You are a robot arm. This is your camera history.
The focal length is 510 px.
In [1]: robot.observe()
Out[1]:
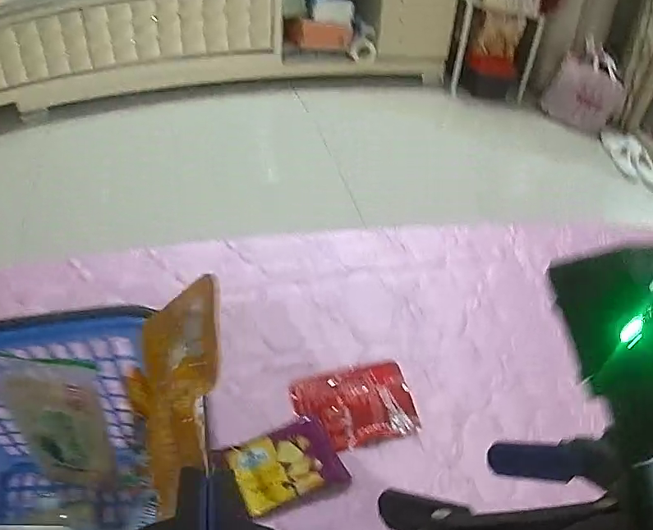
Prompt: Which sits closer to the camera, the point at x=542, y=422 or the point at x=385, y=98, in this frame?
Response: The point at x=542, y=422.

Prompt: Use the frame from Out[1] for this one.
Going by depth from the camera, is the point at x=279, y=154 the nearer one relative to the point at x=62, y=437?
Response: No.

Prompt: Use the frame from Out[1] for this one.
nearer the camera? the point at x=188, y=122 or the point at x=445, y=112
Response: The point at x=188, y=122.

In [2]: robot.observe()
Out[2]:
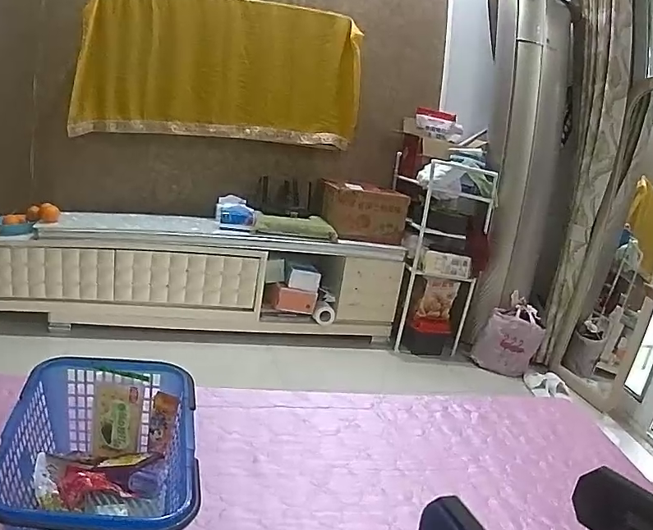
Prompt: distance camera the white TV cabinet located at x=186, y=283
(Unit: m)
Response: ~1.82 m.

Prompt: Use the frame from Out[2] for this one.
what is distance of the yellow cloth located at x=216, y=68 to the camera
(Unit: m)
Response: ~1.90 m.

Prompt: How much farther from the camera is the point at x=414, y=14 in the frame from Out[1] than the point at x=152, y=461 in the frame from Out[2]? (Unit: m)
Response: 1.01 m.

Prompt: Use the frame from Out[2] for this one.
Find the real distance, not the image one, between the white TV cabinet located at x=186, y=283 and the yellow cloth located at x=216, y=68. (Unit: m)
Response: ~0.88 m.

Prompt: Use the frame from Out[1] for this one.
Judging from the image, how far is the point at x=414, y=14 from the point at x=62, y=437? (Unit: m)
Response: ~1.61 m.

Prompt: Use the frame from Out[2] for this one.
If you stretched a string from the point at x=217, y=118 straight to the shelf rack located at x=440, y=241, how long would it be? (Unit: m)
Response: ~1.02 m.

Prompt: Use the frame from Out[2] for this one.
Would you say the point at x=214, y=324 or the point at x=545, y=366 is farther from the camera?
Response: The point at x=545, y=366.

